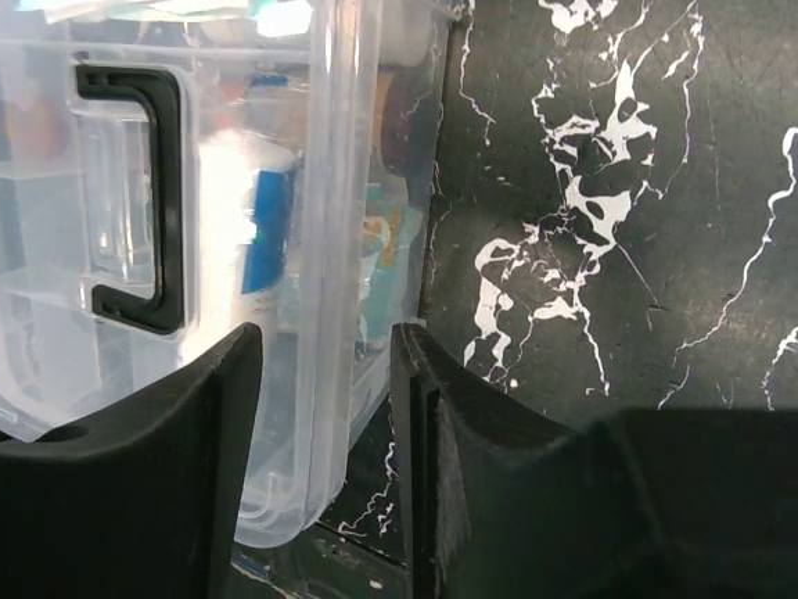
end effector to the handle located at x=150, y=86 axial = 5.5 cm
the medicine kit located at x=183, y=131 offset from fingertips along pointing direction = 4.9 cm
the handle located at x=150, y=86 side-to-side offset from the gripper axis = Left by 4.9 cm
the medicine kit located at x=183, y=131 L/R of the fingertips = Left
